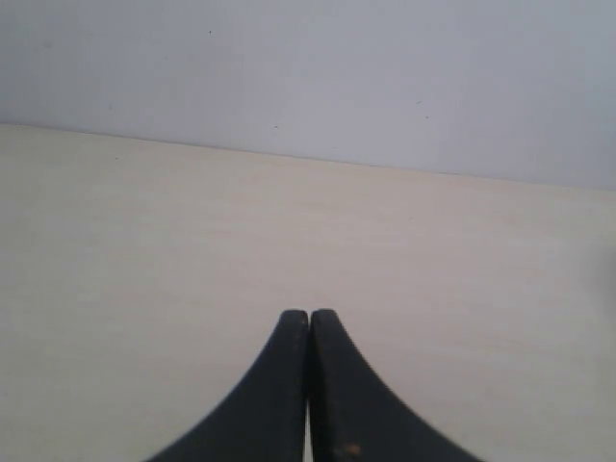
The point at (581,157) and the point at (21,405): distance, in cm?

68.5 cm

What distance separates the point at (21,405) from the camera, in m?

0.321 m

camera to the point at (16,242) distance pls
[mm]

479 mm

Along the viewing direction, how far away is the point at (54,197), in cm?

55.9 cm

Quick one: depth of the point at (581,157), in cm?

65.1 cm

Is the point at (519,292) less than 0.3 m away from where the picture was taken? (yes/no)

no

